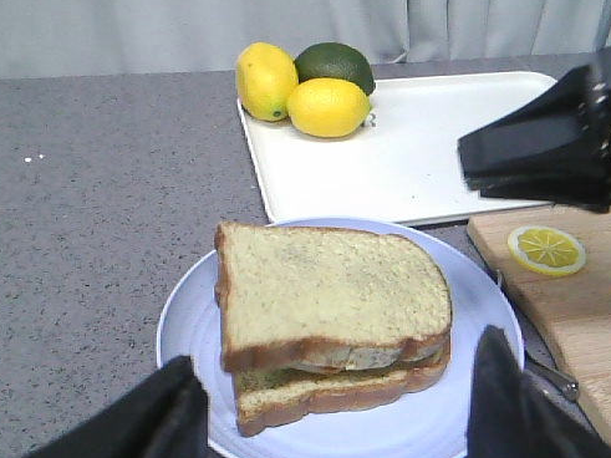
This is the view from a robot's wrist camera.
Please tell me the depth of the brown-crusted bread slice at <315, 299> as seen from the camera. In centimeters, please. ~35.2 centimeters
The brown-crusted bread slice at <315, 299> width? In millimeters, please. ~140 millimeters
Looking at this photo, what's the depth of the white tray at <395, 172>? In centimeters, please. ~57.4 centimeters
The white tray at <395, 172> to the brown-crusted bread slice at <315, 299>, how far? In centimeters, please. ~25.4 centimeters
